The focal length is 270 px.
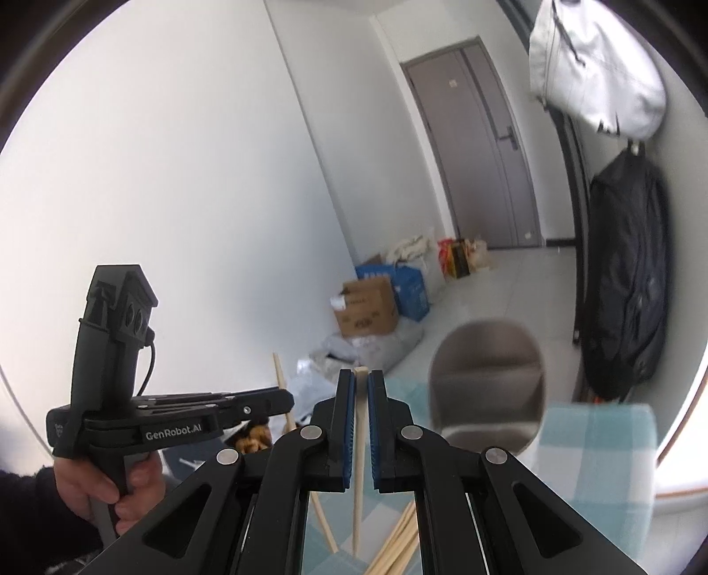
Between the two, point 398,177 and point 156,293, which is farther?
point 398,177

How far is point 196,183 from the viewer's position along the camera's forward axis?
2.729 ft

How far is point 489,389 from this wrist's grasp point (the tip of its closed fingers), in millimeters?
156

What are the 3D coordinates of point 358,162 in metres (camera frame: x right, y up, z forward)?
(-0.025, 0.905, 1.539)

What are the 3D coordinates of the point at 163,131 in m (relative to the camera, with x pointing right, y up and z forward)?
(-0.765, 0.679, 0.675)

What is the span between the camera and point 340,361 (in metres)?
1.260

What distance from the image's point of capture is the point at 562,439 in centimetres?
24.4

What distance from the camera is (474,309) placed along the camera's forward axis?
57.54 inches

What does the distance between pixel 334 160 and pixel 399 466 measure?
1.590 metres

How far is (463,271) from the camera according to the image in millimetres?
1926

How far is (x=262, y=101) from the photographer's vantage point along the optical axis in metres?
0.980

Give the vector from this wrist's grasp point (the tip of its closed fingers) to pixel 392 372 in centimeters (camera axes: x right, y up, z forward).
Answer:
(13.3, -25.7, 105.9)

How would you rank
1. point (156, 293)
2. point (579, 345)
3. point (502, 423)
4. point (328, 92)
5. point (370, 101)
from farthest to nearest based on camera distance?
point (370, 101)
point (328, 92)
point (579, 345)
point (156, 293)
point (502, 423)

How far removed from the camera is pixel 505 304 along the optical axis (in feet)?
4.585

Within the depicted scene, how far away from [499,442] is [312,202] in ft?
4.250

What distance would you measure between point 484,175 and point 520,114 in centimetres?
69.5

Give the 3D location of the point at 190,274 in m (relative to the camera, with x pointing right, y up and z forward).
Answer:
(-0.629, 0.117, 0.851)

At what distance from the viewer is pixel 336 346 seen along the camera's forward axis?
1.294 meters

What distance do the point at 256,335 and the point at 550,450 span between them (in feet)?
3.493

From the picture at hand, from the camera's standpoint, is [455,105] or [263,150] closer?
[263,150]

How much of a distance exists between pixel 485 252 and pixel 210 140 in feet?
6.338

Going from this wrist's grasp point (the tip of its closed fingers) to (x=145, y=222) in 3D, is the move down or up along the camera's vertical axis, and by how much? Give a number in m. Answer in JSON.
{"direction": "up", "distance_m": 0.331}

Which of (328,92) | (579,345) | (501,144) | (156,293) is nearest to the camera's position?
(156,293)

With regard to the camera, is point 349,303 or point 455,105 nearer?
point 349,303

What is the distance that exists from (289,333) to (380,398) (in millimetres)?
1141

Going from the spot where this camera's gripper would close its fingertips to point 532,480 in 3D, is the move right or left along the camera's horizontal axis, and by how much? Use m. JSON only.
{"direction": "right", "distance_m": 0.043}

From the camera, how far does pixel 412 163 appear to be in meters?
2.047
